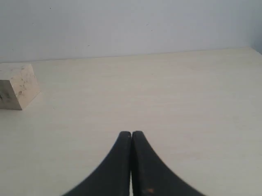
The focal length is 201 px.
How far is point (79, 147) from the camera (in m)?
0.36
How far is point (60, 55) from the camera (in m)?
0.68
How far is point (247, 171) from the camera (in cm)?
30.4
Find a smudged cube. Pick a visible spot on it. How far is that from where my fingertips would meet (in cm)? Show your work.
Where the fingertips would meet: at (129, 143), depth: about 12.0 cm
Smudged cube: at (17, 86), depth: about 43.4 cm
Ahead = object depth - fingertip depth = 43.4 - 12.0 = 31.4 cm
Right of the fingertips: about -24.0 cm
Down from the fingertips: about -3.9 cm
Total distance = sqrt(ahead^2 + right^2 + down^2) = sqrt(31.4^2 + (-24.0)^2 + (-3.9)^2) = 39.7 cm
